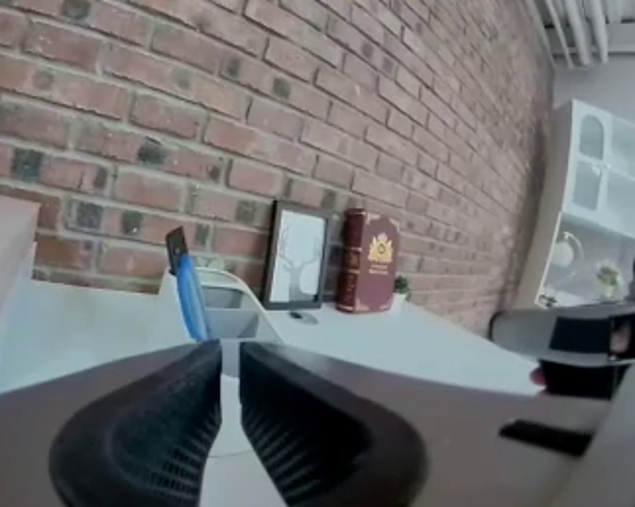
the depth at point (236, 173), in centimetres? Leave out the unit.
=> 48.3
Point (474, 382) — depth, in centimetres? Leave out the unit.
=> 51.8
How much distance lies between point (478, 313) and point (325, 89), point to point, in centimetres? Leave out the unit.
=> 159.3
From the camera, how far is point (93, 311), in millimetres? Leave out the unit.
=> 326
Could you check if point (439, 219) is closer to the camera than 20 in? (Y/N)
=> N
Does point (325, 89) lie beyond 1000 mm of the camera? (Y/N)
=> N
